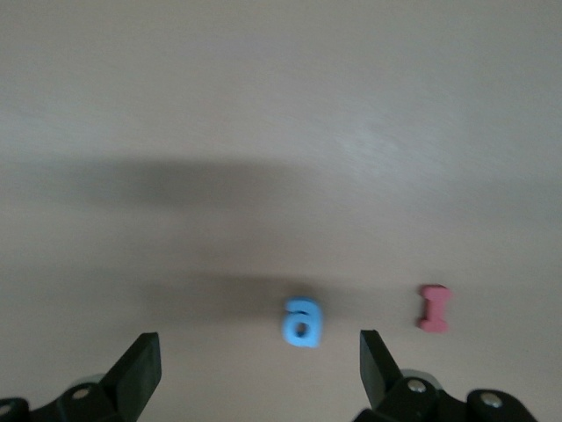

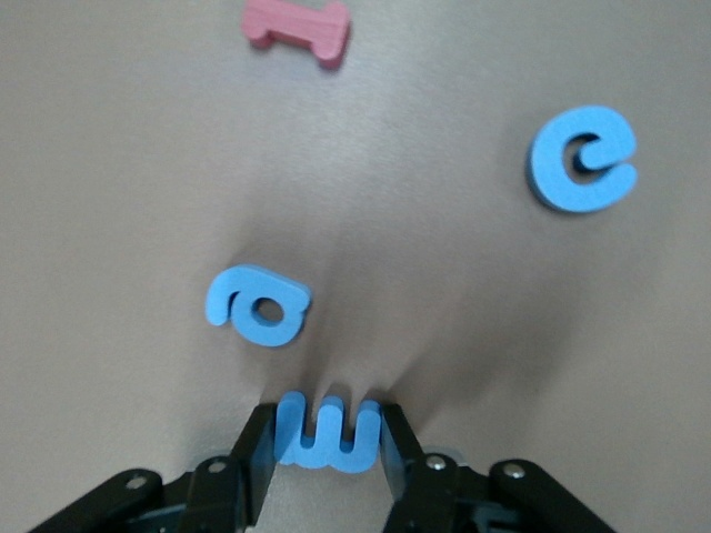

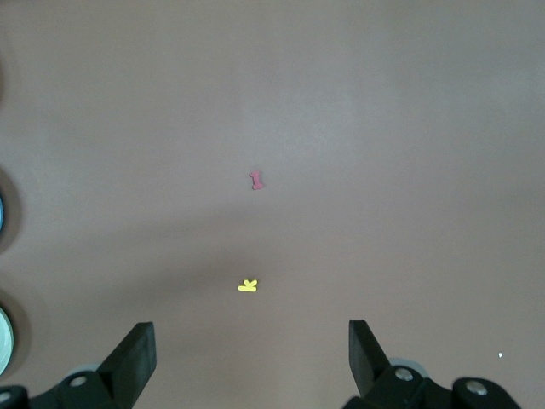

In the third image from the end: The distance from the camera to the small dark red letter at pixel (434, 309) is 0.23m.
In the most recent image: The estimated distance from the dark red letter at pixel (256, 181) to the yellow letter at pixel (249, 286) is 0.20m.
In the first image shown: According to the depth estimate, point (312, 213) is 0.23m from the camera.
